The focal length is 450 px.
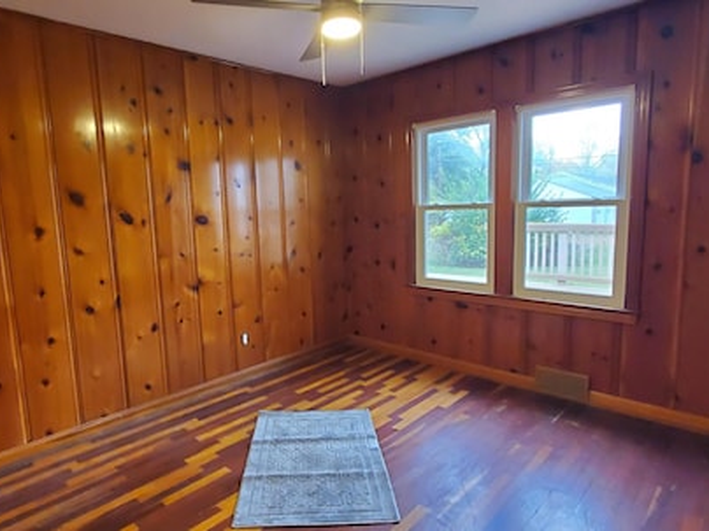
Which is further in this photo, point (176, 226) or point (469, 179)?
point (469, 179)

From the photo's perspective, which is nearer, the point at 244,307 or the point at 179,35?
the point at 179,35

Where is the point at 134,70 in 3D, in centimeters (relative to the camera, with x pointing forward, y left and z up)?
(272, 140, 123)

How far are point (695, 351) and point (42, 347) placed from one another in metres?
3.72

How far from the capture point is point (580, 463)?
95.2 inches

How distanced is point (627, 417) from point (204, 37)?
3.51 metres

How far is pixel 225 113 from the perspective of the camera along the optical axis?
327 cm

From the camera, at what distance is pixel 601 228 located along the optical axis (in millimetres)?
3016

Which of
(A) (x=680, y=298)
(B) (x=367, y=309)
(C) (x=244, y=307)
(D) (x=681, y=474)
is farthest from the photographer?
(B) (x=367, y=309)

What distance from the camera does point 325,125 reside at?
404cm

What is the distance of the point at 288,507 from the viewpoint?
2001 millimetres

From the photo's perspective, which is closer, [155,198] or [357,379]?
[155,198]

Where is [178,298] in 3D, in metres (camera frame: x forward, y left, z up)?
(3.08, 1.26, -0.24)

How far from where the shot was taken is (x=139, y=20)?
2418mm

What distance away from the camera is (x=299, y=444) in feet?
8.35

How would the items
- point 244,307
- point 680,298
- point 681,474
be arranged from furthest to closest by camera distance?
point 244,307
point 680,298
point 681,474

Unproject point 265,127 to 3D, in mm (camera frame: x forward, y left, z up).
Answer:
(3565, 728, 1115)

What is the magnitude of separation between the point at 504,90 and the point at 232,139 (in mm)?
1971

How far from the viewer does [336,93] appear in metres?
4.08

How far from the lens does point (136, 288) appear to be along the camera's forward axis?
9.30 ft

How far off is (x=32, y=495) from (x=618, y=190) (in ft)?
11.9

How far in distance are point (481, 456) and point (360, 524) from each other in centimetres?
85

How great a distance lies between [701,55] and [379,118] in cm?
210
